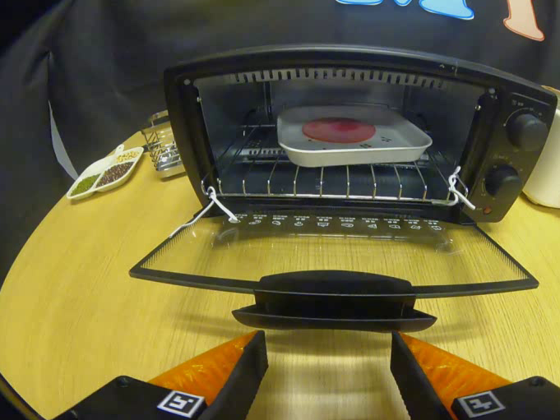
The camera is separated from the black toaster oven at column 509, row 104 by 13.2 centimeters.
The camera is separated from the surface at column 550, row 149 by 19.7 centimeters.
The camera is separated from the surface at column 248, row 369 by 10.7 centimeters.
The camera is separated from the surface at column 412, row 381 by 8.2 centimeters.
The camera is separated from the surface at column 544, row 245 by 17.9 centimeters.
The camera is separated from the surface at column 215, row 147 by 23.3 centimeters.
